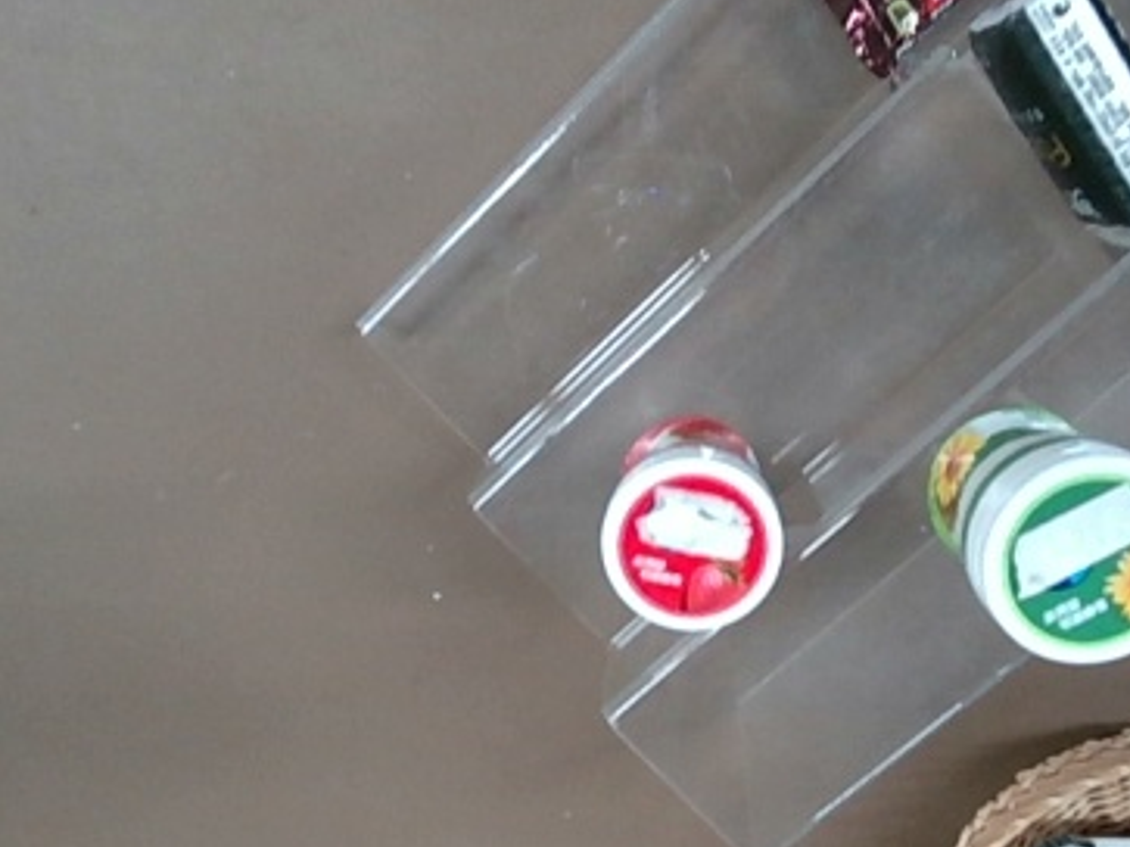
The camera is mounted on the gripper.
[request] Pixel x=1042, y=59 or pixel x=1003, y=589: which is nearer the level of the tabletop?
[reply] It's pixel x=1042, y=59.
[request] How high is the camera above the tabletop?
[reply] The camera is at 52 cm.
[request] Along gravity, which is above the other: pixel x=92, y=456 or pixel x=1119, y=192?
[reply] Pixel x=1119, y=192 is higher.
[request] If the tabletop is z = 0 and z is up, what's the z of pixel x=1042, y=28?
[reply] Its height is 14 cm.
